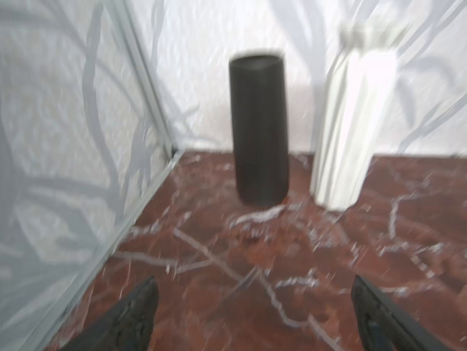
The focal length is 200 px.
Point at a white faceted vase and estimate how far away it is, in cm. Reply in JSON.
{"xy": [361, 77], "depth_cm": 21.9}
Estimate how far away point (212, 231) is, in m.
0.317
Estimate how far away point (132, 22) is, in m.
0.389
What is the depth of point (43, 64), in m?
0.275
